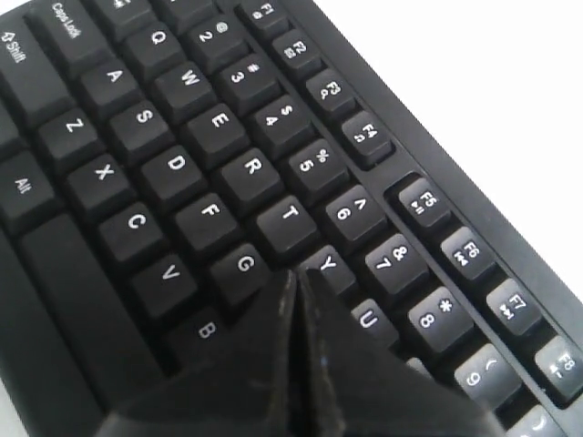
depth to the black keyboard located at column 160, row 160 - 0.138m.
